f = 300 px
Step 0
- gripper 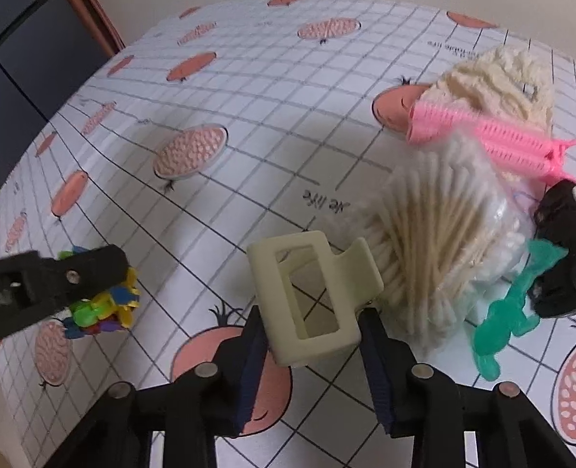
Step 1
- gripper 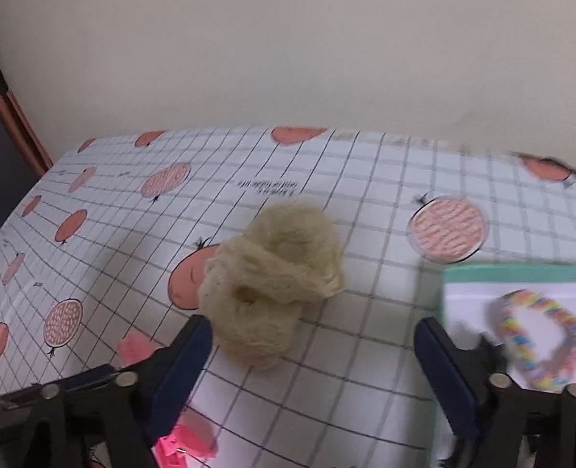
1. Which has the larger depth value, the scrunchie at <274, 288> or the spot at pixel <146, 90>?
That's the spot at pixel <146, 90>.
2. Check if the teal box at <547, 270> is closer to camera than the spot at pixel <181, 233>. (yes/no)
yes
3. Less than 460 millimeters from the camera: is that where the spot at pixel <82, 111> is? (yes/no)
no
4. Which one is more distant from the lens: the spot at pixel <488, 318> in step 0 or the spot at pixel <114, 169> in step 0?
The spot at pixel <114, 169> in step 0 lies farther out.
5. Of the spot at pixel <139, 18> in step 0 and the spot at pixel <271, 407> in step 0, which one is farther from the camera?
Looks like the spot at pixel <139, 18> in step 0.
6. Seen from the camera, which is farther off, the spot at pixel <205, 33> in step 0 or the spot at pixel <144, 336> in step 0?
Farther: the spot at pixel <205, 33> in step 0
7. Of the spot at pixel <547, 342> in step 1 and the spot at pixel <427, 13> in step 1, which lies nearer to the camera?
It looks like the spot at pixel <547, 342> in step 1 is nearer.
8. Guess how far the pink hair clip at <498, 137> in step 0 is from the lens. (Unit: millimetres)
About 114 millimeters from the camera.
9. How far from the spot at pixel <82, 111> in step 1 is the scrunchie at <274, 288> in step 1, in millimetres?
Looks like 840 millimeters.
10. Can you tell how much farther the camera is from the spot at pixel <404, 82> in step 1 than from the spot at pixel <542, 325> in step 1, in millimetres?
164 millimeters behind.
